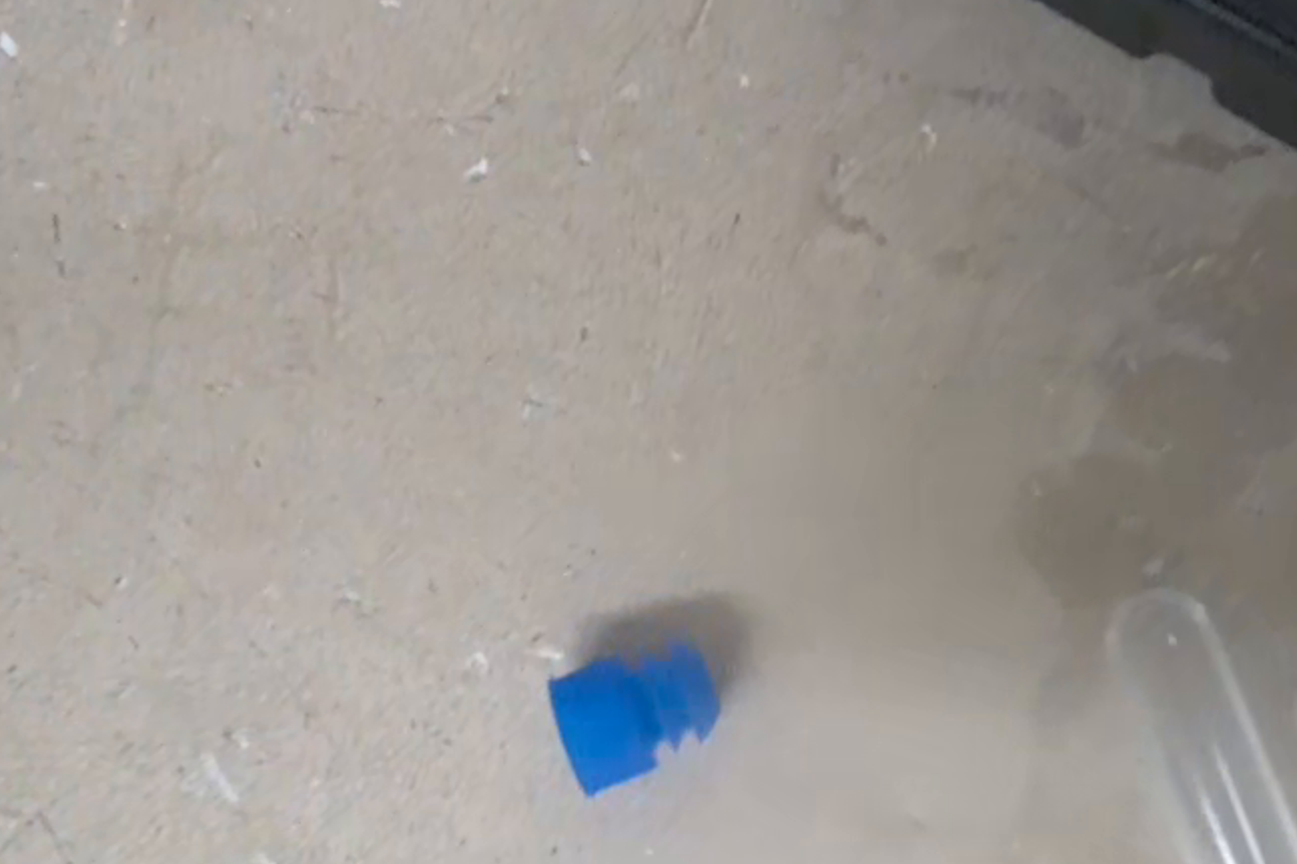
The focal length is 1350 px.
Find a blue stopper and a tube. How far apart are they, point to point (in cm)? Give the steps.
Blue stopper: pixel (640, 700), depth ≈ 17.7 cm
Tube: pixel (1229, 800), depth ≈ 17.6 cm
Offset across the image ≈ 7.8 cm
Depth offset = 17.7 - 17.6 = 0.1 cm
Distance = √(offset across the image² + depth offset²) = √(7.8² + 0.1²) = 7.8 cm
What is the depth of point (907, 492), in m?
0.184
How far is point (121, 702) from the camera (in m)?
0.204
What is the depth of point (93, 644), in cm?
20.5
